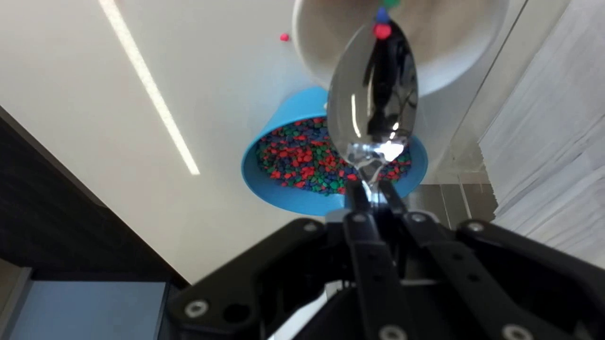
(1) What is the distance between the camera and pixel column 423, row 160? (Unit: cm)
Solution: 31.8
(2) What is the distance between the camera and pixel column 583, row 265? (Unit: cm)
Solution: 10.0
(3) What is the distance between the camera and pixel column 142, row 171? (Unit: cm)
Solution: 45.2
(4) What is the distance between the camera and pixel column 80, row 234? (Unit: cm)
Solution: 299.5
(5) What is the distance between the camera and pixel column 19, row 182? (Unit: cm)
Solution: 236.3
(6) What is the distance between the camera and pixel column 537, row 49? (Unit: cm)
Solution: 28.2
